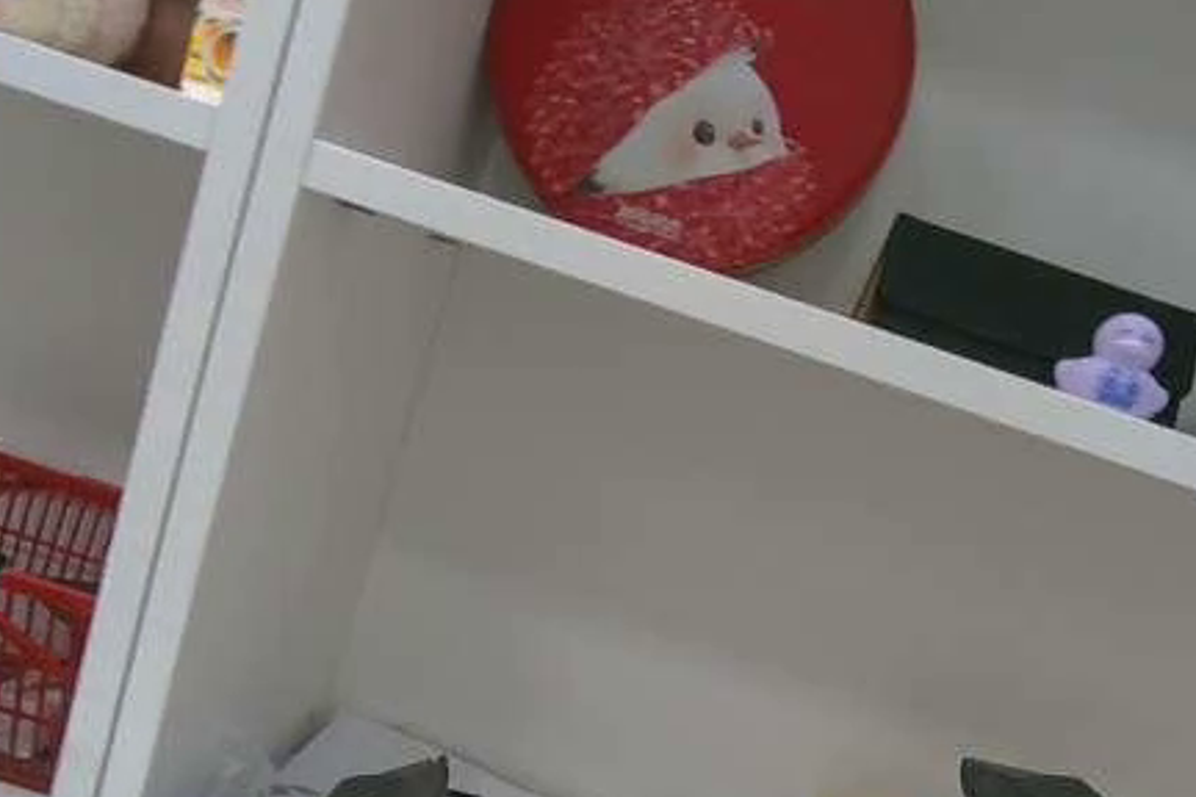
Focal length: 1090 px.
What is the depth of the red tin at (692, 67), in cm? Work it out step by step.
Actual size ≈ 21.7 cm
Edge pixels: (485, 67), (914, 67)
Size in the image = 914 - 485 = 429 px
Depth = focal length · actual size / size in the image = 1090 · 21.7 / 429 = 55.1 cm
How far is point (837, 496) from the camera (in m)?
0.653
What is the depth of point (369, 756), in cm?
65.5
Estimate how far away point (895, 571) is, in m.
0.658
